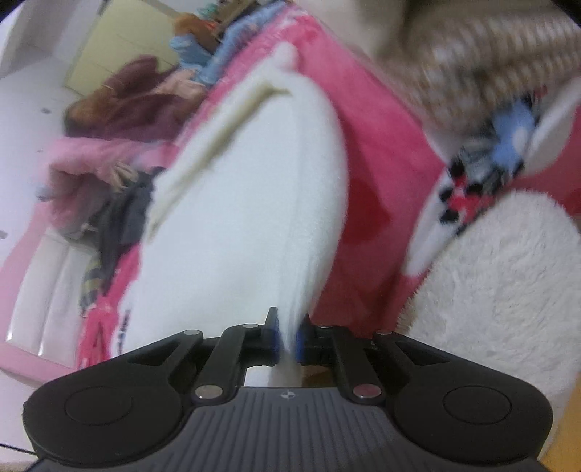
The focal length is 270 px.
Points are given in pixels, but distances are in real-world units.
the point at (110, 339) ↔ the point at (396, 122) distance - 627 millimetres
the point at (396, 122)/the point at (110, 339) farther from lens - the point at (110, 339)
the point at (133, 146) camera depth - 904 millimetres
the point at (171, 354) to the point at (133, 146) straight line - 1106 millimetres
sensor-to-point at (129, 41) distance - 1441 millimetres
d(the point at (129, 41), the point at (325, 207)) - 2482 millimetres
